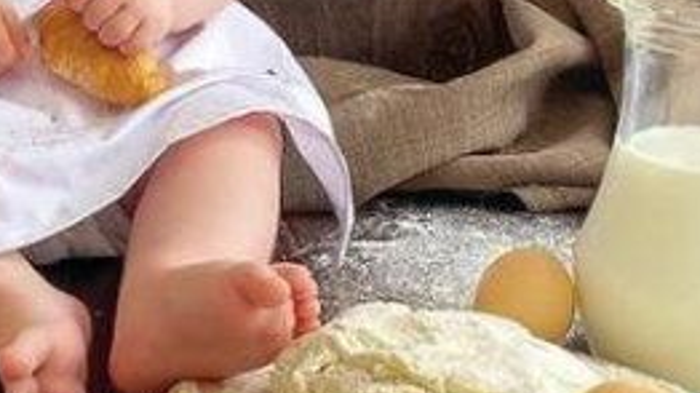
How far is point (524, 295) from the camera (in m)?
1.178
